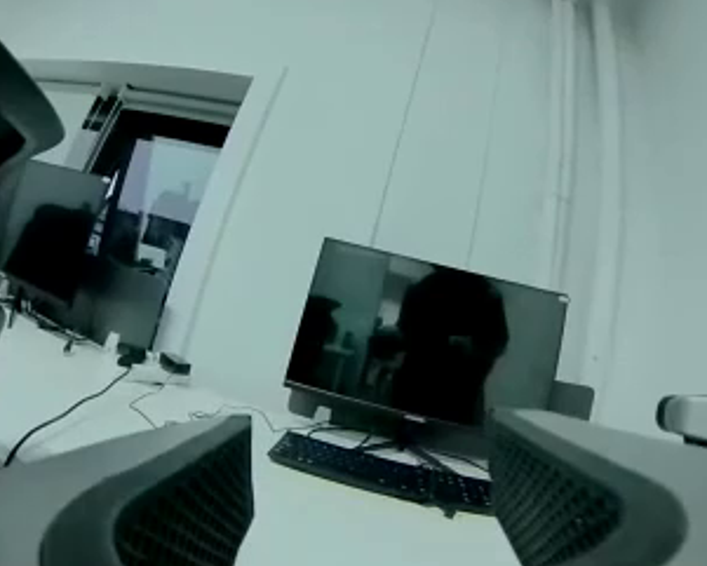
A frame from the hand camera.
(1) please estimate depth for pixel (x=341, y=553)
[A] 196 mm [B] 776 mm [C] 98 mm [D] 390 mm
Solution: D
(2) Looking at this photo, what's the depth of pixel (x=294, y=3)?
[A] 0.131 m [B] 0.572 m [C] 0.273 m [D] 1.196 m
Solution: D
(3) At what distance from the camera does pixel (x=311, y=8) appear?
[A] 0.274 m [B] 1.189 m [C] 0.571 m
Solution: B
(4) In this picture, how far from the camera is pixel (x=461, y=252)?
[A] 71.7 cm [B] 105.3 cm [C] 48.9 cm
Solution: B
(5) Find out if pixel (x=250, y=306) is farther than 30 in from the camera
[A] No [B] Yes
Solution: B
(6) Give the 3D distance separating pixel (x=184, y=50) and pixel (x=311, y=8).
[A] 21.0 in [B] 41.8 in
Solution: A
